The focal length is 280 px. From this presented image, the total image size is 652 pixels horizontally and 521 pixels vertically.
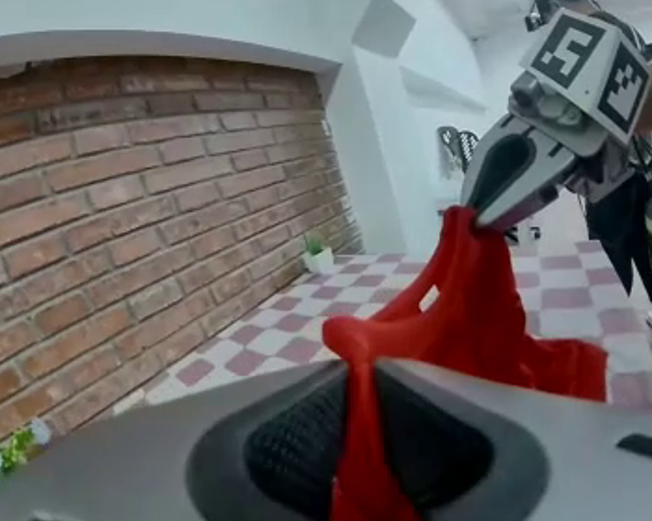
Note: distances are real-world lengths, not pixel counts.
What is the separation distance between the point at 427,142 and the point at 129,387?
2145mm

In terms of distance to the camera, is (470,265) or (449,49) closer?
(470,265)

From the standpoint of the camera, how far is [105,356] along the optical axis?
0.487 metres

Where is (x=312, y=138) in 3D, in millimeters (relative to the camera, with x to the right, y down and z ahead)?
(-56, -437, 956)

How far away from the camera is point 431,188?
127.4cm

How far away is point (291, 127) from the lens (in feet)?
2.876

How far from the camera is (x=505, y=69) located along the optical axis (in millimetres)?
4115

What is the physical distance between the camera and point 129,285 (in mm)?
533

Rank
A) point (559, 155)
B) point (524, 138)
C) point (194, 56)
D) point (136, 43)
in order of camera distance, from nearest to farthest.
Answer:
point (559, 155), point (524, 138), point (136, 43), point (194, 56)

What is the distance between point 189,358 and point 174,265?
210mm

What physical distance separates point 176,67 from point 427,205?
3.618ft

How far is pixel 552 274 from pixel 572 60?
46.0 centimetres

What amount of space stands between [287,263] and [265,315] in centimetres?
20.5

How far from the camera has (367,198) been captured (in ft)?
3.515

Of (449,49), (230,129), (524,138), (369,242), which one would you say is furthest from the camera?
(449,49)

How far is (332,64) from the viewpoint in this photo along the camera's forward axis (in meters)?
0.855

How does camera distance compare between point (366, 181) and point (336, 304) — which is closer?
point (336, 304)

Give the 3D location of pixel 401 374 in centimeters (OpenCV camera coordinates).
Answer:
(2.7, 4.3, 9.9)

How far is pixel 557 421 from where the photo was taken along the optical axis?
0.163 ft

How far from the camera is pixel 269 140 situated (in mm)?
810

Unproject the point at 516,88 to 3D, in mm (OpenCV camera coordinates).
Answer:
(153, -137, 172)

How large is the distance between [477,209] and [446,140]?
2.374m

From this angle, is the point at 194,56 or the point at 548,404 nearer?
the point at 548,404
